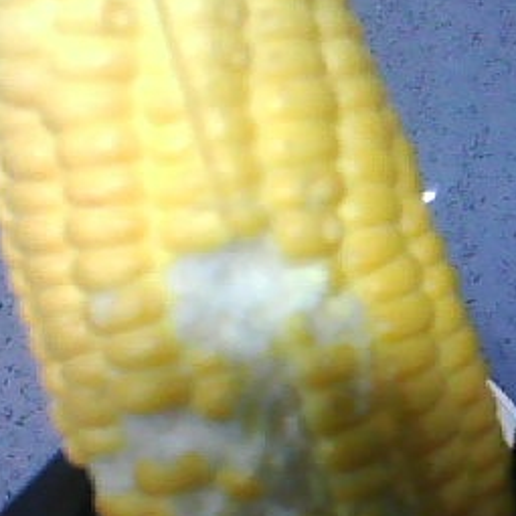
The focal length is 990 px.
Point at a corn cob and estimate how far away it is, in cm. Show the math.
Pixel: (231, 280)
Edges: (33, 348), (432, 228)
Size in pixels = √((432 - 33)² + (348 - 228)²) = 417 px
Actual size ≈ 4.1 cm
Depth = focal length × actual size / size in pixels = 990 × 4.1 / 417 = 9.7 cm
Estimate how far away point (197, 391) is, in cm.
9.2
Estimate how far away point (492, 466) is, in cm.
10.3
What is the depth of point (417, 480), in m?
0.10
